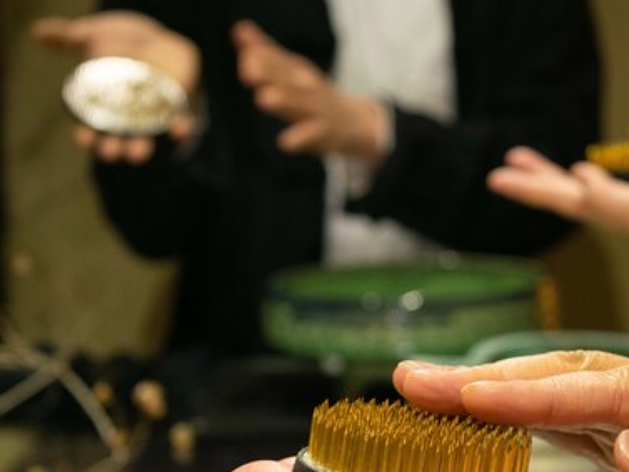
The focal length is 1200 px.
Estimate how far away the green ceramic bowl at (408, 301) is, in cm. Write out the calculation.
Edge pixels: (261, 323), (553, 299)
True span ≈ 24.5 cm
Span in the image = sqrt((553 - 261)^2 + (323 - 299)^2) = 293 px
Distance = focal length * true span / span in the image = 1200 * 24.5 / 293 = 100.3 cm
